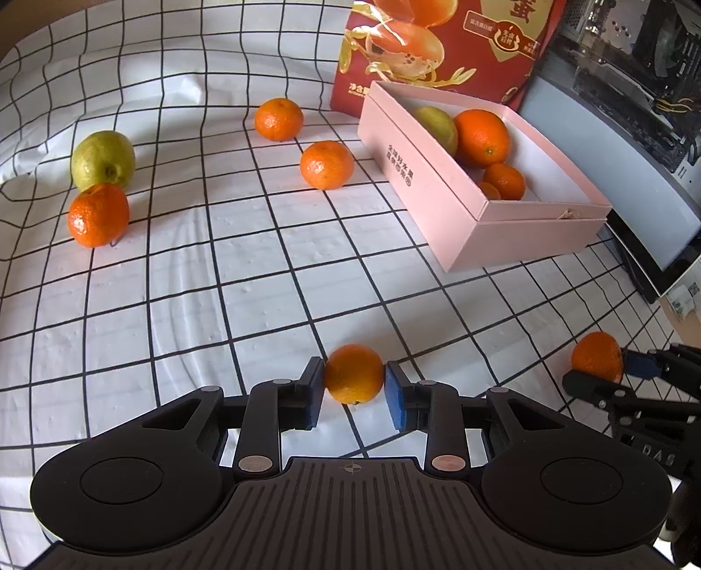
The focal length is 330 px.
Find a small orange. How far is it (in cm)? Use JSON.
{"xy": [354, 373], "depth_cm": 13.8}
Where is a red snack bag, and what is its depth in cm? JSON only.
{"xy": [438, 44], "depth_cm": 26.9}
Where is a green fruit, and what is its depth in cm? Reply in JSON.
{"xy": [103, 159], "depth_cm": 17.8}
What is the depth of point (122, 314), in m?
0.163
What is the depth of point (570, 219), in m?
0.225
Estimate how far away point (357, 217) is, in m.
0.247
